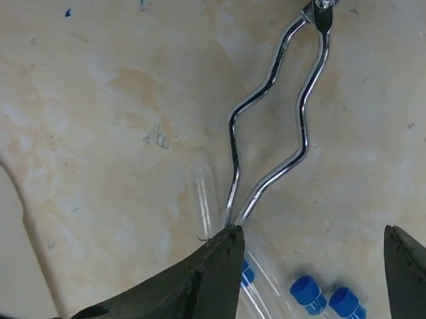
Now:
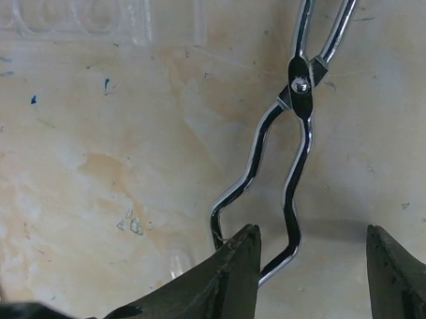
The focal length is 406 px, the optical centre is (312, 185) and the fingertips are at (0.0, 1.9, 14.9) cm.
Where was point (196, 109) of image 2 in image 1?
[228, 29]
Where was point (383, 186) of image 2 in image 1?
[393, 108]
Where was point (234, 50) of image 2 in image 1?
out of view
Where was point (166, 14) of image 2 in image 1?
out of view
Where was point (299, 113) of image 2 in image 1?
[319, 27]
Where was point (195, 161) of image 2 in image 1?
[223, 79]
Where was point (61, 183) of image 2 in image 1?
[90, 97]
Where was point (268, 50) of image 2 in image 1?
out of view
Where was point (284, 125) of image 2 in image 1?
[308, 48]
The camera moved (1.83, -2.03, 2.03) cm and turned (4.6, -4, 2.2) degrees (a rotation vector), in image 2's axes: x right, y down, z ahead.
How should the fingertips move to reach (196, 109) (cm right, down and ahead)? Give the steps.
Match in image 1: (228, 29)
Lens distortion: small
With the camera's turn undone = (228, 29) rotated by (-4.6, 4, -2.2) degrees = (254, 70)
Disparity in x = 254 - 196 = 58 px
Pixels from centre = 254 - 312 = -58 px
Depth = (focal length * move right - pixels from centre * move ahead) / disparity = (406 * 1.83 - (-58) * 2.03) / 58 = (742.98 - (-117.74)) / 58 = 860.72 / 58 = 14.8 cm
Right of the camera = (x - centre x) * depth / focal length = (196 - 312) * 14.8 / 406 = -4.2 cm
Down from the camera = (y - centre y) * depth / focal length = (109 - 185) * 14.8 / 406 = -2.8 cm
From the fingertips = (right, down, depth) - fingertips = (-4.2, -2.8, 14.8) - (0.0, 1.9, 14.9) = (-4.2, -4.7, -0.1) cm
Would the fingertips close on that exact spot? no
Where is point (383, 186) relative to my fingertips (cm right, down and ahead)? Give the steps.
Match in image 1: (393, 108)
Lens distortion: small
With the camera's turn undone = (393, 108) rotated by (-4.6, 4, -2.2) degrees = (419, 137)
Disparity in y = 137 - 186 = -49 px
Pixels from centre = 137 - 185 = -48 px
Depth = (focal length * move down - pixels from centre * move ahead) / disparity = (406 * (-2.03) - (-48) * 2.03) / (-49) = (-824.18 - (-97.44)) / (-49) = -726.74 / (-49) = 14.8 cm
Right of the camera = (x - centre x) * depth / focal length = (383 - 312) * 14.8 / 406 = 2.6 cm
Down from the camera = (y - centre y) * depth / focal length = (186 - 185) * 14.8 / 406 = 0.0 cm
From the fingertips = (right, down, depth) - fingertips = (2.6, 0.0, 14.8) - (0.0, 1.9, 14.9) = (2.6, -1.9, -0.1) cm
Would the fingertips close on that exact spot? maybe
